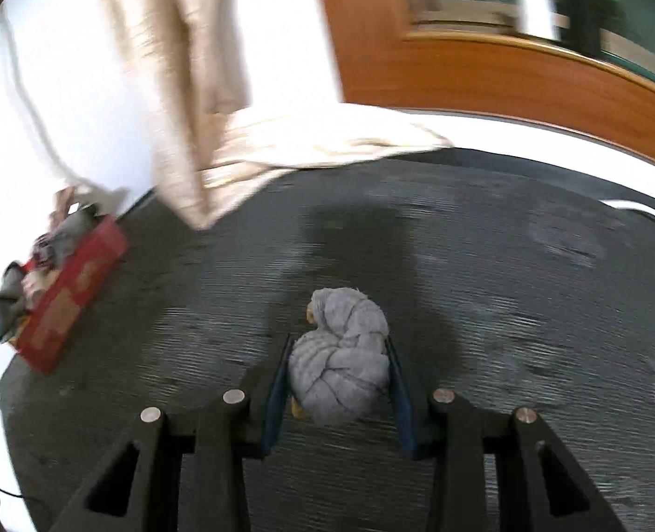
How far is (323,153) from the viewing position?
34.0 centimetres

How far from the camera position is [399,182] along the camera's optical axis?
294mm

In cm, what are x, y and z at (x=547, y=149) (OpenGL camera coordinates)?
(28.8, 15.5, -27.1)

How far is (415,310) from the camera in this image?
0.185 meters

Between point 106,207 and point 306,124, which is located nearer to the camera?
point 306,124

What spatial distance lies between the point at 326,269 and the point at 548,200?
0.771 feet

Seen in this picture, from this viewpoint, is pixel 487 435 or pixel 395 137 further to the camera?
pixel 395 137

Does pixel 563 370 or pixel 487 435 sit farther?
pixel 563 370

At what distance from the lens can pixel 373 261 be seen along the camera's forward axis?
22.5 centimetres

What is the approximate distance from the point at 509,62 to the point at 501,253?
9.48 inches

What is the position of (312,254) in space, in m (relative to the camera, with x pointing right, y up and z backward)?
(-0.013, 0.010, -0.246)

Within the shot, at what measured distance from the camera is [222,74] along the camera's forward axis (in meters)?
0.399

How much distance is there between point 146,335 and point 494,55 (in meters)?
0.476

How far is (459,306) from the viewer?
0.178m

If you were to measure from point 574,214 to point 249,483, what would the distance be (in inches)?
13.78

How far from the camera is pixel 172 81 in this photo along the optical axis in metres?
0.218

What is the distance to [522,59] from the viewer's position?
0.206 meters

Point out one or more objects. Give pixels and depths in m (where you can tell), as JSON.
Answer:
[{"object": "dark cloth", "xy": [506, 286], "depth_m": 0.178}, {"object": "red container", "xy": [71, 291]}, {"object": "cream curtain", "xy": [194, 91], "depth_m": 0.279}, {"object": "rolled grey sock ball", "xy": [343, 361], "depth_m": 0.100}]
